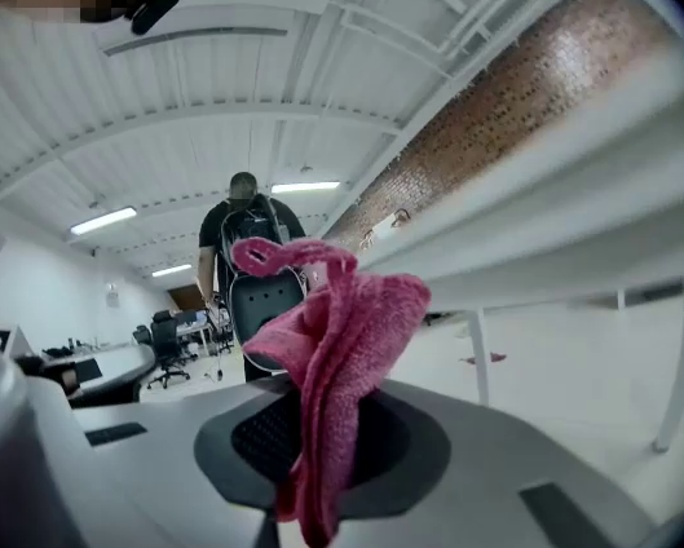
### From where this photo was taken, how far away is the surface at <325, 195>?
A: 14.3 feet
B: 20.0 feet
A

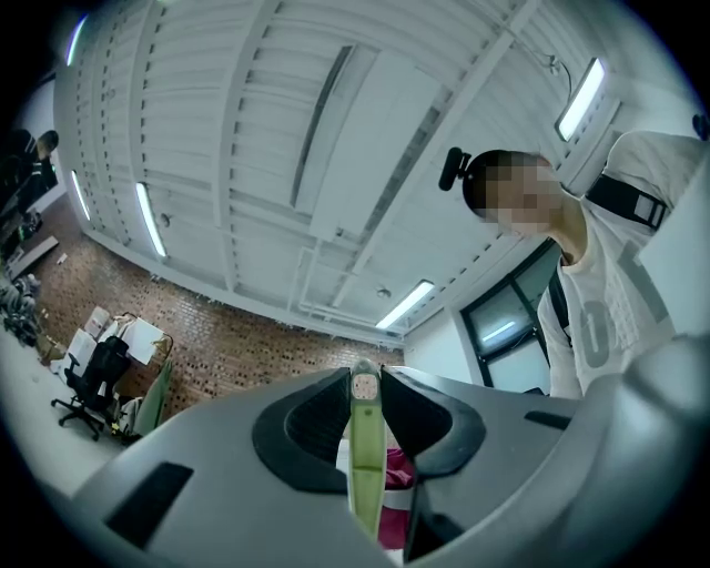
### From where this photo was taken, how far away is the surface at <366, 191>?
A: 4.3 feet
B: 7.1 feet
A

